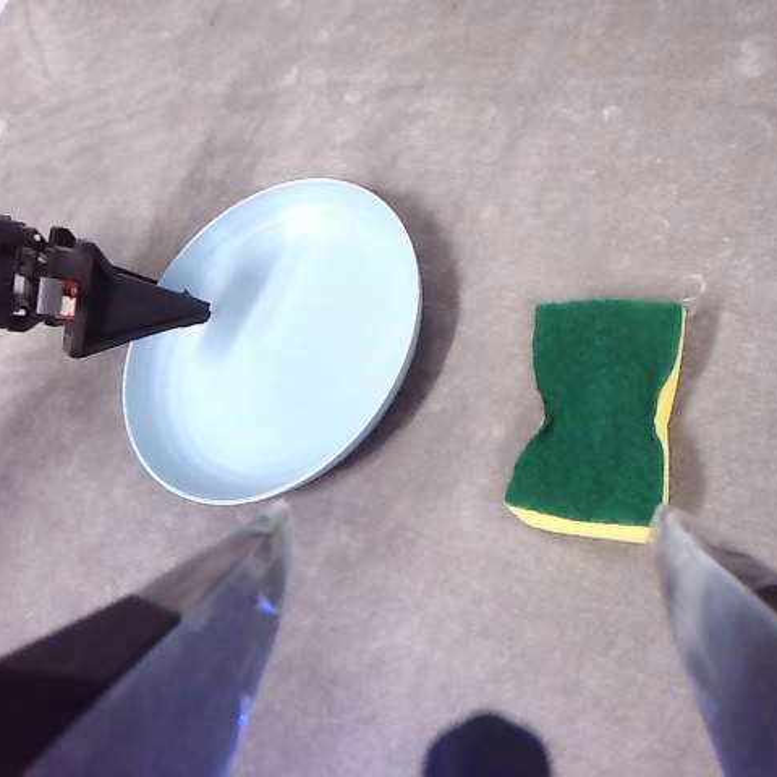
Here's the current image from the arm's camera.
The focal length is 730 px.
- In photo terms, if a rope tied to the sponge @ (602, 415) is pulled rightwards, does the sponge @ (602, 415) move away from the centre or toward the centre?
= away from the centre
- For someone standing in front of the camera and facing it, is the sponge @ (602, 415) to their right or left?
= left
